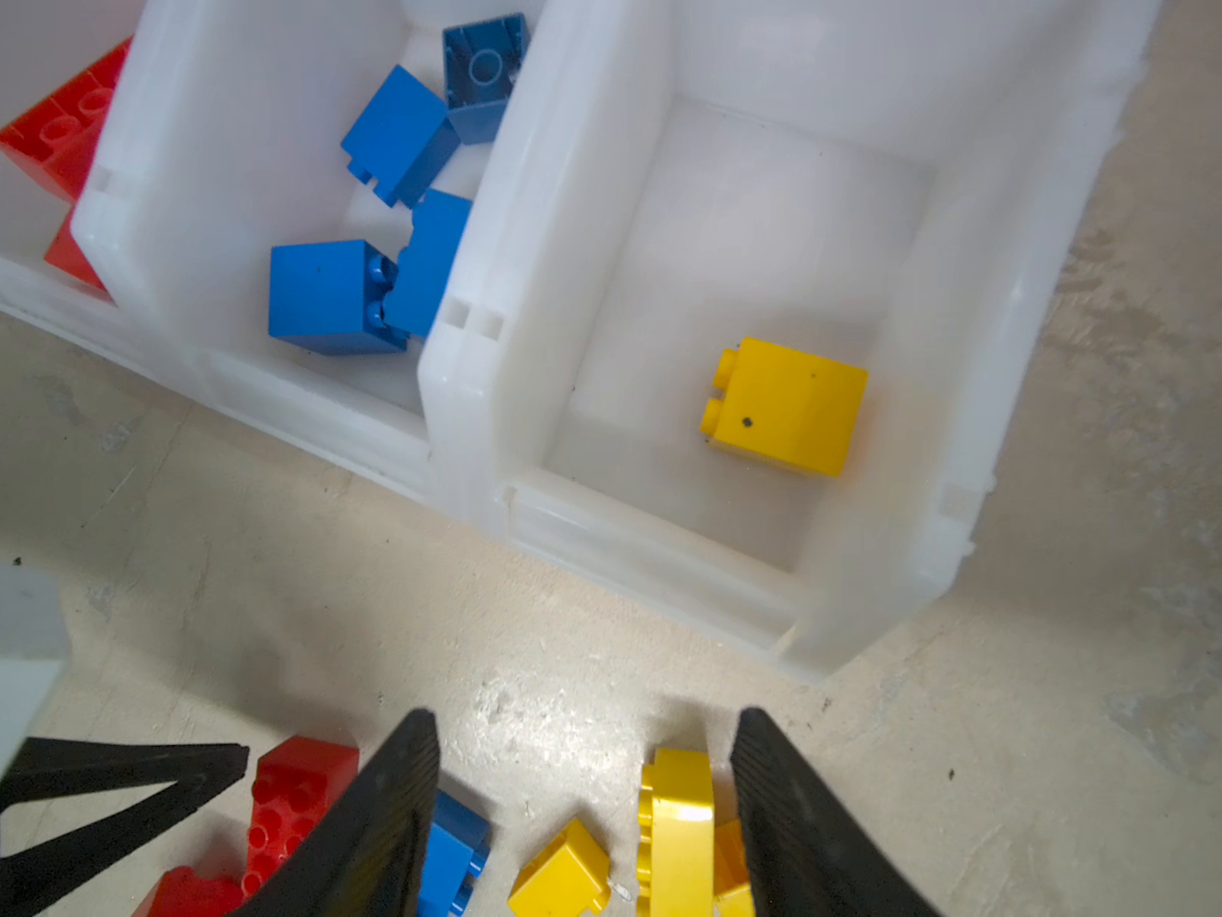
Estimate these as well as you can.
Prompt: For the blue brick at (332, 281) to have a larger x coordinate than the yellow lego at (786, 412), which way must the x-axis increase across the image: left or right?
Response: left

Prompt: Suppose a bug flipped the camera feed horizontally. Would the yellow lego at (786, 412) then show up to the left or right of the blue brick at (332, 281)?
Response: left

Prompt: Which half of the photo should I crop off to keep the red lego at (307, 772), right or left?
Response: right

